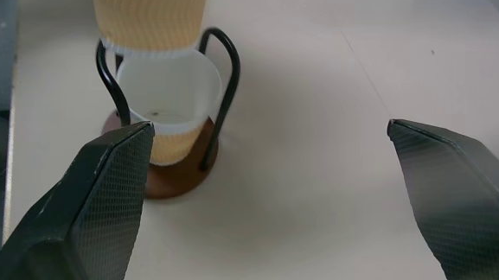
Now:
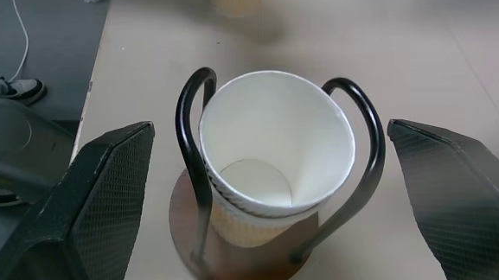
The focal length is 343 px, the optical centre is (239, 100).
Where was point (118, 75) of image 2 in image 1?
[40, 49]
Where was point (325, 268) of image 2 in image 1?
[229, 171]
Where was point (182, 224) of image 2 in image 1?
hidden
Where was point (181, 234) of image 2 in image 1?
hidden
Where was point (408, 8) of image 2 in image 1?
out of view
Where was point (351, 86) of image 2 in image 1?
[223, 33]
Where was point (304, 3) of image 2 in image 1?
out of view
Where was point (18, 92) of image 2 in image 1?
out of view
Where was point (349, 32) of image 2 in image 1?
out of view
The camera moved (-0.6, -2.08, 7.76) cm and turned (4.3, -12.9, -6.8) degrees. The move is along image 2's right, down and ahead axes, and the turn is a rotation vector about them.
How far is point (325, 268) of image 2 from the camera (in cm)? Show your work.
Match in image 1: (229, 171)
Lens distortion: small
Without the rotation = (229, 171) rotated by (-4.3, 12.9, 6.8) degrees = (297, 203)
Disparity in y = 203 - 268 = -65 px
Pixels from centre = 203 - 100 = 103 px
Depth = (focal length * move down - pixels from centre * move ahead) / disparity = (343 * (-2.08) - 103 * 7.76) / (-65) = (-713.44 - 799.28) / (-65) = -1512.72 / (-65) = 23.3 cm
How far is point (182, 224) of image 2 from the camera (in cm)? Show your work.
Match in image 1: hidden, so can't triangulate
Estimated depth: about 22.7 cm
